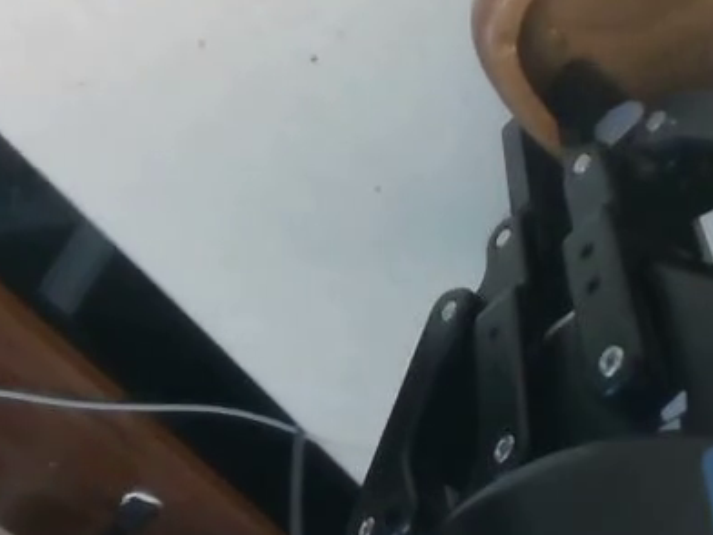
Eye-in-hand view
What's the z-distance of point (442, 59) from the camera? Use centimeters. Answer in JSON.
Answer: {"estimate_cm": 37.6}
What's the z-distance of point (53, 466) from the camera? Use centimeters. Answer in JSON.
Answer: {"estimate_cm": 96.0}
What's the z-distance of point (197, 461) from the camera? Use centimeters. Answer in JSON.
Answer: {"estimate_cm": 86.0}
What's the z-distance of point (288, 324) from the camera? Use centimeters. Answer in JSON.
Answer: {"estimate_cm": 55.7}
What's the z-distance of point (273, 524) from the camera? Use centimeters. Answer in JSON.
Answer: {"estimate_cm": 91.9}
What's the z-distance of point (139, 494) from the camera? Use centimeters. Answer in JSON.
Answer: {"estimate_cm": 94.5}
